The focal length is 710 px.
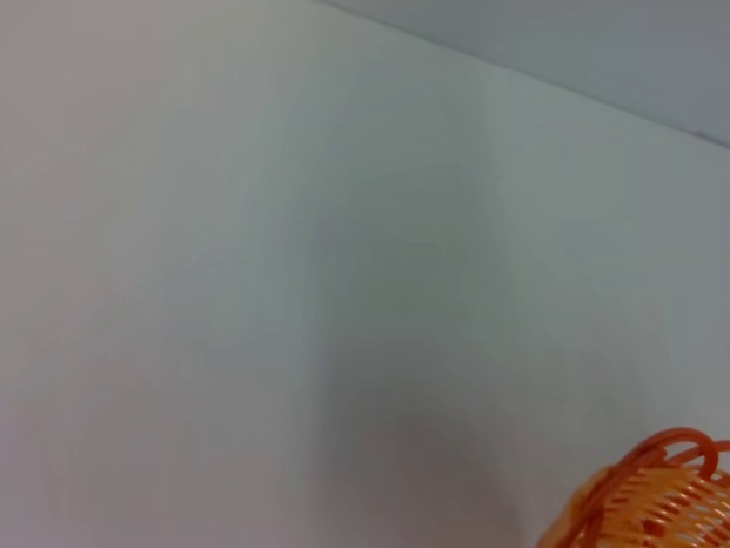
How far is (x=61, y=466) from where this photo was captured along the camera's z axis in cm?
20.8

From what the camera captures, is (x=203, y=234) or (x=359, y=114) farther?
(x=359, y=114)

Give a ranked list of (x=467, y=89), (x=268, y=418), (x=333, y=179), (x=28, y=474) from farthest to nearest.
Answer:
(x=467, y=89) → (x=333, y=179) → (x=268, y=418) → (x=28, y=474)

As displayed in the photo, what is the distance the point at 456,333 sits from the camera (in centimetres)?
30.7

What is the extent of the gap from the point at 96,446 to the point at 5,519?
1.20 inches

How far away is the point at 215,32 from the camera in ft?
0.95

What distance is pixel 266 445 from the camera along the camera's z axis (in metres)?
0.24

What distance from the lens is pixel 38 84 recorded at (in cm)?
24.2

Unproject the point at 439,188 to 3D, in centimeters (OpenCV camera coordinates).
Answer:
(3.4, -3.9, 32.9)

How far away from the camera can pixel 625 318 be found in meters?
0.37

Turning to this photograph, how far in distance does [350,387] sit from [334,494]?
3.9 centimetres

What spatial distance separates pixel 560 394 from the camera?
32.9 centimetres

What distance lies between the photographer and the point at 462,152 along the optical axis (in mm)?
346

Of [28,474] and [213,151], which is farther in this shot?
[213,151]

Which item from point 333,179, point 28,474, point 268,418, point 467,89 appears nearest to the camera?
point 28,474

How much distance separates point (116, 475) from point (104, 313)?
0.05 m

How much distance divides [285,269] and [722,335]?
277 mm

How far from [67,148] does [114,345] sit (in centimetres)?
6.9

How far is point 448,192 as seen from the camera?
0.33 m

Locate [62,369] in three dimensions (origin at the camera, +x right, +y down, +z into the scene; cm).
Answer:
(-9.1, 2.9, 21.7)

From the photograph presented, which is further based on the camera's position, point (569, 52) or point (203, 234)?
point (569, 52)

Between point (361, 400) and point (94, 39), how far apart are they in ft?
0.54

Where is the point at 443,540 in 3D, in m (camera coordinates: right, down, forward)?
(0.030, 0.100, 0.271)
